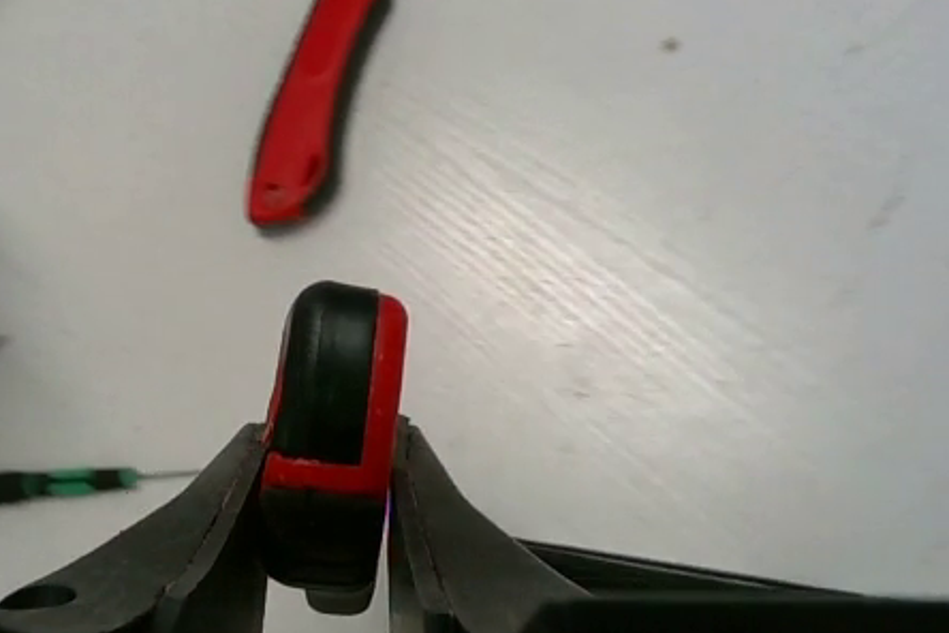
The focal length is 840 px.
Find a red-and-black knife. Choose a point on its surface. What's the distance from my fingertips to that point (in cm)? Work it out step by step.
Where the fingertips would meet: pixel (332, 446), depth ≈ 14.9 cm
Red-and-black knife: pixel (334, 388), depth ≈ 11.3 cm
Ahead = object depth - fingertip depth = 11.3 - 14.9 = -3.6 cm
Right of the fingertips ≈ 0.2 cm
Down from the fingertips ≈ -1.2 cm
Total distance = sqrt(ahead^2 + right^2 + down^2) = sqrt((-3.6)^2 + 0.2^2 + (-1.2)^2) = 3.8 cm
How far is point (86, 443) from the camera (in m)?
0.401
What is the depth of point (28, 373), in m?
0.413
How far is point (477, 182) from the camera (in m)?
0.373
